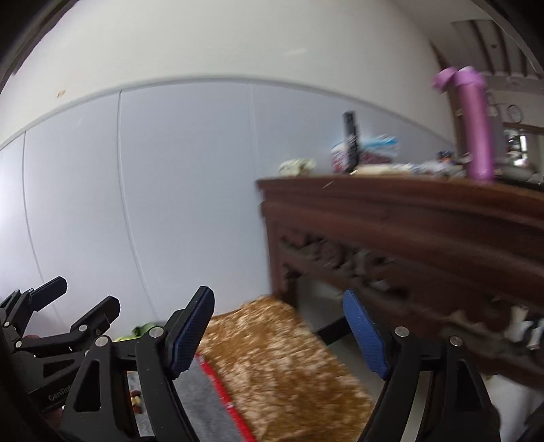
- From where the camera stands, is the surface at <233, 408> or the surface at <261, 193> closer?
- The surface at <233, 408>
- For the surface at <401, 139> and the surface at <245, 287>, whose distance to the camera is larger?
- The surface at <401, 139>
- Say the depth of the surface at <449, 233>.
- About 7.3 inches
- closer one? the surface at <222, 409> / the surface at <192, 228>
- The surface at <222, 409>
